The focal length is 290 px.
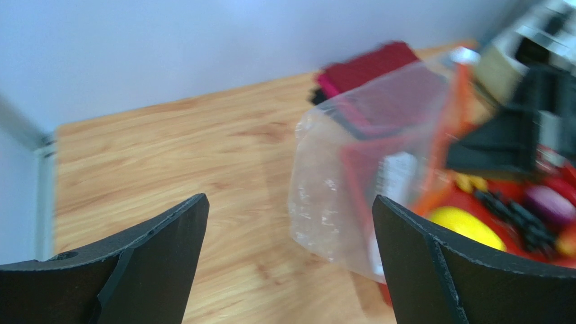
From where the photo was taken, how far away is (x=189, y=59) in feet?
1.957

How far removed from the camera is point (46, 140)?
61.9cm

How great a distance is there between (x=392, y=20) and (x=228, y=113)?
1.447 feet

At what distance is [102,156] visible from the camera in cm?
58.9

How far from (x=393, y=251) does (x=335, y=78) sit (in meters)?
0.599

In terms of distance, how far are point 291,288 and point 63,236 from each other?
40.4 centimetres

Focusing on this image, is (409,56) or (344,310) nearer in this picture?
(344,310)

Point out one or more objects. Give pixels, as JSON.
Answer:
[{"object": "clear crinkly plastic bag", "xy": [324, 176]}]

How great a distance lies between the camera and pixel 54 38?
480 millimetres

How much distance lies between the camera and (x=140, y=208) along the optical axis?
0.538 meters

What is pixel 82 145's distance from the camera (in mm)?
599

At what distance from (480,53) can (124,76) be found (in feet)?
3.047

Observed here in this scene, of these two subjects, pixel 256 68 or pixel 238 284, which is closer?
pixel 238 284

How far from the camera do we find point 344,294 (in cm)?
48.1

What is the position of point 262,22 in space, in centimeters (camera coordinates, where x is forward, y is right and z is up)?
(58.2, -5.0, 27.5)

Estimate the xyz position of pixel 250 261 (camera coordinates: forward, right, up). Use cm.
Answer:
(50.0, -6.4, -17.1)

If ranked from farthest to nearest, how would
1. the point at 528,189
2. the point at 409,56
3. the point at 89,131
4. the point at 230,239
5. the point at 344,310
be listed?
the point at 409,56, the point at 89,131, the point at 528,189, the point at 230,239, the point at 344,310

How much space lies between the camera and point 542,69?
25.0 cm
